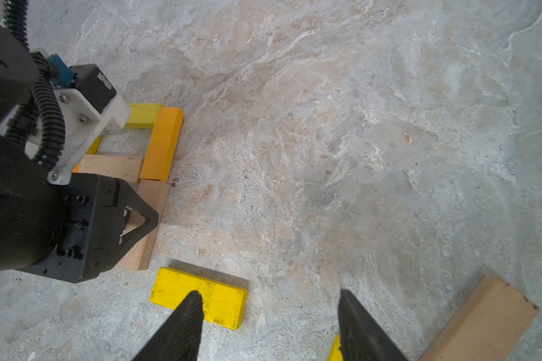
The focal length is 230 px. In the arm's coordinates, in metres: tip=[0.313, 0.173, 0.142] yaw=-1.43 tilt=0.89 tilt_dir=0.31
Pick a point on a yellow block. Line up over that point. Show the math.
Yellow block: at (223, 298)
Where the gripper would land: (295, 287)
Offset right in the image ≈ -0.066 m
Offset up in the image ≈ -0.009 m
Image right, in the arm's axes = (cos(yaw), sin(yaw)) = (cos(-1.43), sin(-1.43)) = (0.140, -0.990)
Image up, in the arm's axes = (-sin(yaw), cos(yaw)) = (0.990, 0.140)
Move = offset right × image right + offset up × image up = -0.066 × (0.140, -0.990) + (-0.009) × (0.990, 0.140) = (-0.018, 0.064) m
Target = tip + move = (0.313, 0.173) + (-0.018, 0.064) = (0.295, 0.237) m
Distance to move = √((-0.018)² + 0.064²) = 0.066 m
Lined up before the move (within 0.02 m)? 0.066 ≥ 0.02, so no
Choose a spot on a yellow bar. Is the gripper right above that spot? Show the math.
Yellow bar: at (142, 119)
Where the gripper would land: (295, 287)
Offset right in the image ≈ -0.194 m
Offset up in the image ≈ 0.187 m
Image right, in the arm's axes = (cos(yaw), sin(yaw)) = (cos(-1.43), sin(-1.43)) = (0.140, -0.990)
Image up, in the arm's axes = (-sin(yaw), cos(yaw)) = (0.990, 0.140)
Move = offset right × image right + offset up × image up = -0.194 × (0.140, -0.990) + 0.187 × (0.990, 0.140) = (0.158, 0.218) m
Target = tip + move = (0.313, 0.173) + (0.158, 0.218) = (0.471, 0.391) m
Distance to move = √(0.158² + 0.218²) = 0.269 m
Lined up (within 0.02 m)? 0.269 ≥ 0.02, so no
